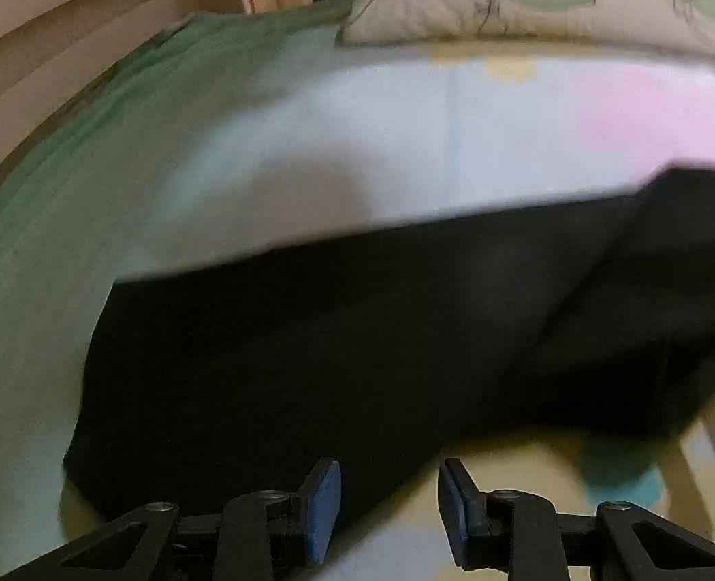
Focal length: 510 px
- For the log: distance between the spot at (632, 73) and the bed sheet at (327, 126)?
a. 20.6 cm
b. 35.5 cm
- b.
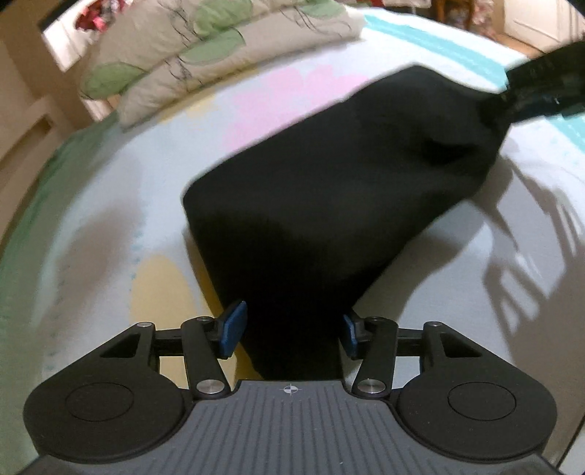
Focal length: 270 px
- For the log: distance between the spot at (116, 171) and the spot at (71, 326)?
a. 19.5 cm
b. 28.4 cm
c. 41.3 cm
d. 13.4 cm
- b.
